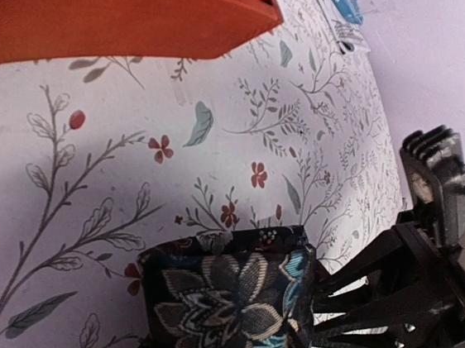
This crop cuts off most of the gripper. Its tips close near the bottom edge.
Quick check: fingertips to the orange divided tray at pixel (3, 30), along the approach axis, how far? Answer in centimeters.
0.6 centimeters
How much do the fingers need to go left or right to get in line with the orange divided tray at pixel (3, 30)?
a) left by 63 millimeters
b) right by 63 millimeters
a
